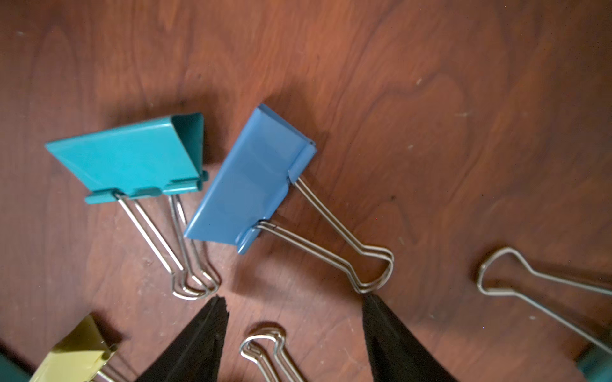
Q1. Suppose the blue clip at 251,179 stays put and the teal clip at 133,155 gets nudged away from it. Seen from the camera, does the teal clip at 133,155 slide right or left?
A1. Left

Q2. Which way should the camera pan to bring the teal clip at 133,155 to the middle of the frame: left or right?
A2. Left

